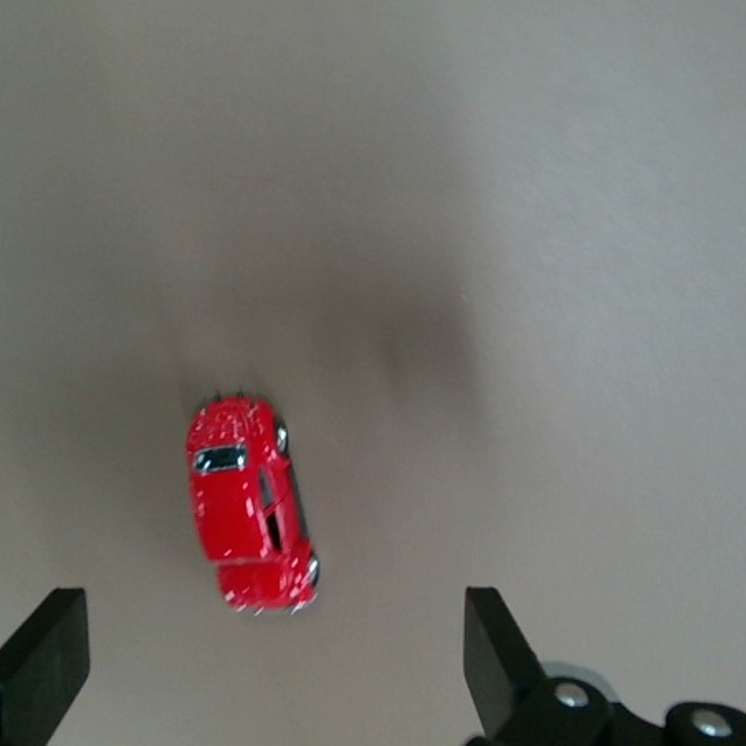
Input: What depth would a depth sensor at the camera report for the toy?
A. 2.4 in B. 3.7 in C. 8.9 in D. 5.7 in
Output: C
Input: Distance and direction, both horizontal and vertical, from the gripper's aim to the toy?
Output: 0.6 in to the left; 0.1 in up
